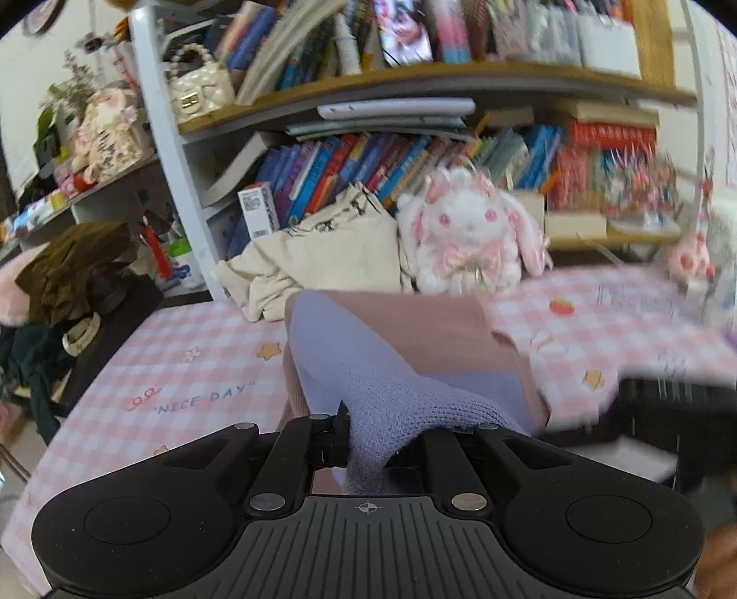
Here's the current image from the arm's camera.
What's the z-distance of the spot at (457, 119) from the camera?
=> Close to 42.8 centimetres.
Give me the range from the camera to the spot at (84, 264).
=> Somewhere near 50.0 centimetres.
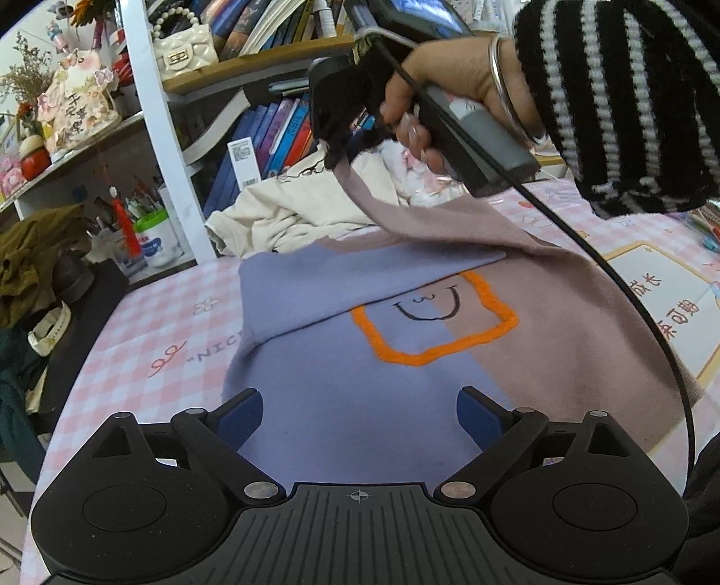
What's the z-distance of the spot at (200, 300) from the camera?
=> Close to 43.9 centimetres.
Give me the range from the camera to the spot at (492, 321).
=> Somewhere near 28.5 centimetres.
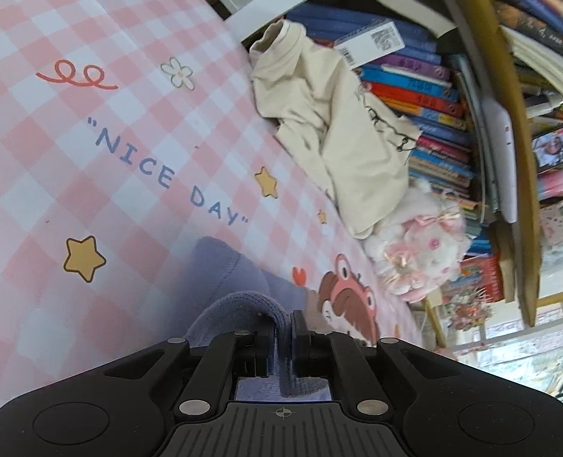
What's the z-distance of the spot at (147, 115) from the camera?
=> Close to 20.2 centimetres.
Give me the range from the camera to the spot at (93, 209).
=> Somewhere near 15.2 centimetres.
